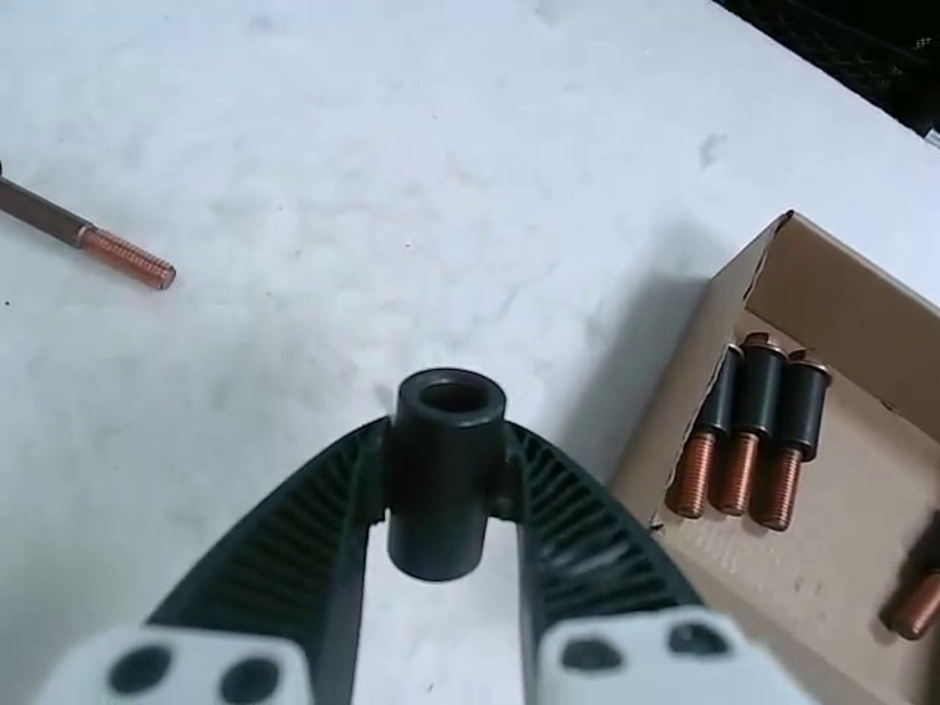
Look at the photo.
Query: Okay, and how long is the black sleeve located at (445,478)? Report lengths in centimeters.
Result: 4.1cm
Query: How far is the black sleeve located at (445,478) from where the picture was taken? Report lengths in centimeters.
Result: 11.9cm
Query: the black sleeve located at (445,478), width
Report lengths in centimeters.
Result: 2.6cm
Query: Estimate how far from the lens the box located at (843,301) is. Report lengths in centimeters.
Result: 25.9cm
